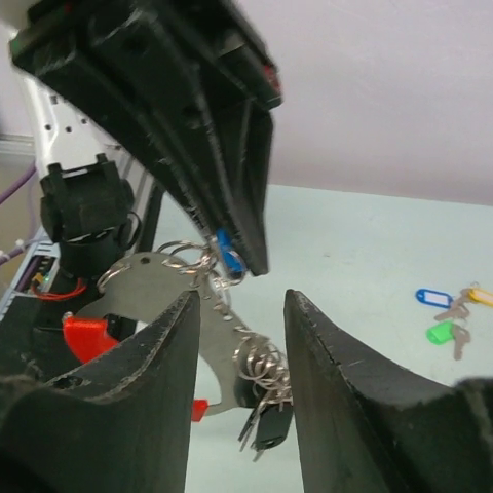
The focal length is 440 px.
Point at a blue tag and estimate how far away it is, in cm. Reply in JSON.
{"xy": [429, 297], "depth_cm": 57.8}
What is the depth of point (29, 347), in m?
0.445
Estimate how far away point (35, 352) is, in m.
0.442
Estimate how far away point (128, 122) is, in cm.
16.8
